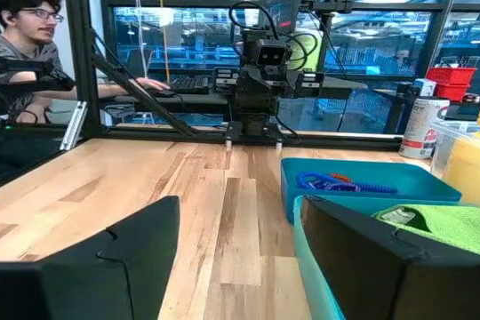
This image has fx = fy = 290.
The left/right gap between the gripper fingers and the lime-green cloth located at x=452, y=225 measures 18.4 centimetres right.
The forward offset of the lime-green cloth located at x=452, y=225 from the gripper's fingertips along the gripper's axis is 9.8 centimetres.
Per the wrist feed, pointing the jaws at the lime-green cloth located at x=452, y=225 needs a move down.
